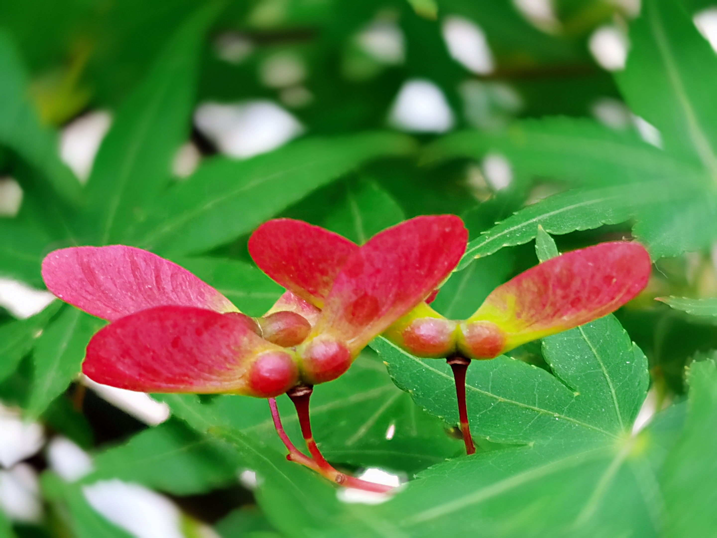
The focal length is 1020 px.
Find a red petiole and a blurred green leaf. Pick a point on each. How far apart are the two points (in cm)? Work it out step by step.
Red petiole: pixel (316, 454), depth ≈ 8.1 cm
Blurred green leaf: pixel (254, 191), depth ≈ 11.4 cm
Offset in the image plane ≈ 2.5 cm
Depth offset = 11.4 - 8.1 = 3.3 cm
Distance = √(offset in the image plane² + depth offset²) = √(2.5² + 3.3²) = 4.1 cm
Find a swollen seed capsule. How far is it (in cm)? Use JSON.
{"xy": [429, 337], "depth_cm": 8.0}
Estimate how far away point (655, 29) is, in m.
0.121
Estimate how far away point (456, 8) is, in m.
0.169
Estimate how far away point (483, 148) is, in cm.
11.5
